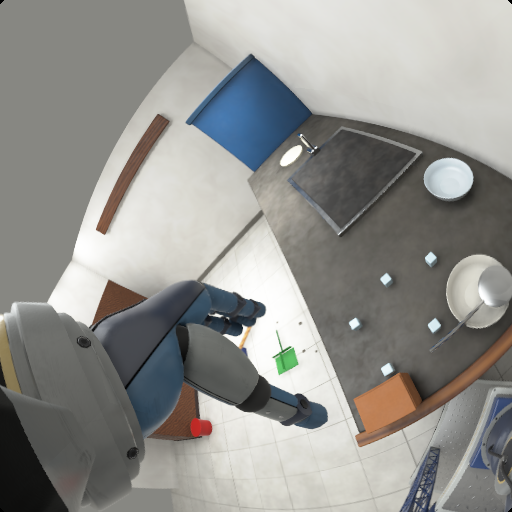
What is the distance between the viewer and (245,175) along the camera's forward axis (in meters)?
2.71

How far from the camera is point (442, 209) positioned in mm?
490

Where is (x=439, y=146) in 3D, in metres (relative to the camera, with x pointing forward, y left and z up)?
(0.551, -0.715, 0.427)

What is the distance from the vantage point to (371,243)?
663mm

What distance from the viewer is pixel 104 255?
2.96 m

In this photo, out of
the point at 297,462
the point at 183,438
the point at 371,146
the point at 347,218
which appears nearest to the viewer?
the point at 347,218

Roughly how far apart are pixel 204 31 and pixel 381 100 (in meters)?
1.67

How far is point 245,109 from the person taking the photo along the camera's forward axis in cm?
144.1

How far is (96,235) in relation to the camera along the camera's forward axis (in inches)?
107.20

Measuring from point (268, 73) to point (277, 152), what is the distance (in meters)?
0.69

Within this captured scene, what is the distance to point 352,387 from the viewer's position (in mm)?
483

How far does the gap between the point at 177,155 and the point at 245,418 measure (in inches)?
117.08

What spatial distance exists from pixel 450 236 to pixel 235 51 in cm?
202.1

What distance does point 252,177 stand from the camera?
1.78 metres

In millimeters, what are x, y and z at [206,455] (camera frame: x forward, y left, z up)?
(1618, 544, -2192)

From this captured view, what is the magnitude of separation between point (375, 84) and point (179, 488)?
4146 millimetres

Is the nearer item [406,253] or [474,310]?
[474,310]

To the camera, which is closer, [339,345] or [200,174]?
[339,345]

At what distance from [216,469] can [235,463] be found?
0.34 m

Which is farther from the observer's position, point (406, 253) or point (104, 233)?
point (104, 233)

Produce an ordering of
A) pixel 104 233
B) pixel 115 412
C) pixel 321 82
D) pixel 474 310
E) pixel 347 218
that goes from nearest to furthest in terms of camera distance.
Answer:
pixel 115 412, pixel 474 310, pixel 347 218, pixel 321 82, pixel 104 233

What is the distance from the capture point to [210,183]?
2684 mm

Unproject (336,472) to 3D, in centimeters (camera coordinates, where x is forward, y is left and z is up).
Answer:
(83.1, -52.4, -141.1)
